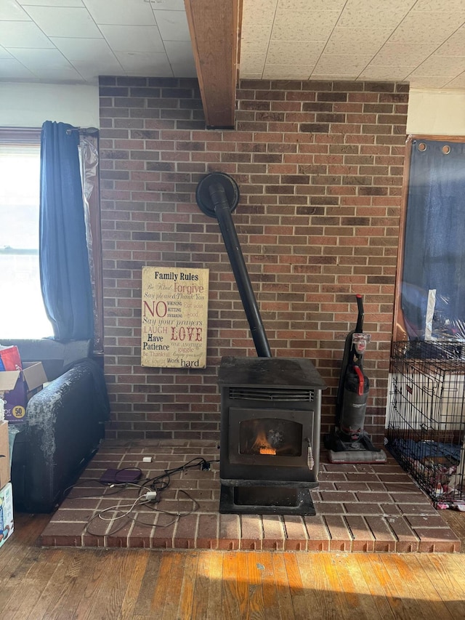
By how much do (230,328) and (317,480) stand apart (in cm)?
120

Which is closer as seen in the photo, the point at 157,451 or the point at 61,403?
the point at 61,403

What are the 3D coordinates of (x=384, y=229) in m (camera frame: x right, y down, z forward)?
(1.06, -0.56, 2.88)

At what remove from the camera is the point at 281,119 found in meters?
2.80

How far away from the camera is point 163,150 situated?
2.84 meters

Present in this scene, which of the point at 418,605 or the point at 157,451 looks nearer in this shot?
the point at 418,605

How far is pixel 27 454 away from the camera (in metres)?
2.24

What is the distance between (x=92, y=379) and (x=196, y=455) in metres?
0.88

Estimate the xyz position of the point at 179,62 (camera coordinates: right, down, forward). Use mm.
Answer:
(-328, -1543, 2576)

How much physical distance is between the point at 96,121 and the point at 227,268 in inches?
55.1

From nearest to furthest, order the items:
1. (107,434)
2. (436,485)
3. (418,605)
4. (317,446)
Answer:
1. (418,605)
2. (317,446)
3. (436,485)
4. (107,434)

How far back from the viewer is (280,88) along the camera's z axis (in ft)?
9.14

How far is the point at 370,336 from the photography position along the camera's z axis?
2.91 metres

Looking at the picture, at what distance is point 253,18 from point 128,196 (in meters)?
1.33

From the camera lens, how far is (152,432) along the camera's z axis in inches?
119

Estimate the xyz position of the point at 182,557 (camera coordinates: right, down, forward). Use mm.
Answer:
(-241, 1184, 1977)

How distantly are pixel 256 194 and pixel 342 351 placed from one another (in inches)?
49.9

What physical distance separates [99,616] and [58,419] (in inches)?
39.8

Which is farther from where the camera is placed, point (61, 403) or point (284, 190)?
point (284, 190)

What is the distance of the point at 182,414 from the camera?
9.93 ft

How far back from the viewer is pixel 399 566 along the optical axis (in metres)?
1.96

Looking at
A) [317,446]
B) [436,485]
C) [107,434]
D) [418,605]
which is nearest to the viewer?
[418,605]

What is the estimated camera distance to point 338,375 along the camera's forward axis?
2992 millimetres
